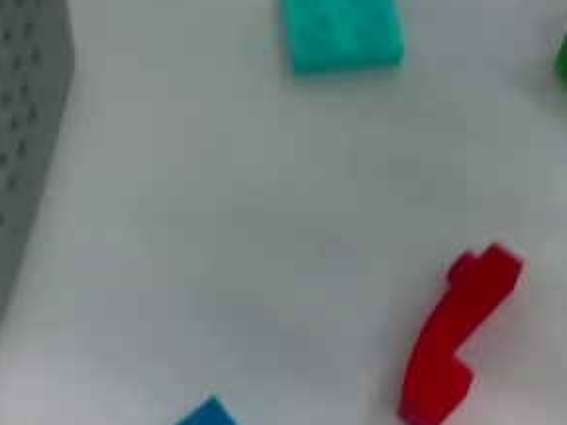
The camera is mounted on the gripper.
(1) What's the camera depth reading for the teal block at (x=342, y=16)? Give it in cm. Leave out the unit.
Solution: 33.5
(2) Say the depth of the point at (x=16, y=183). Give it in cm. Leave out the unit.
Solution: 27.8
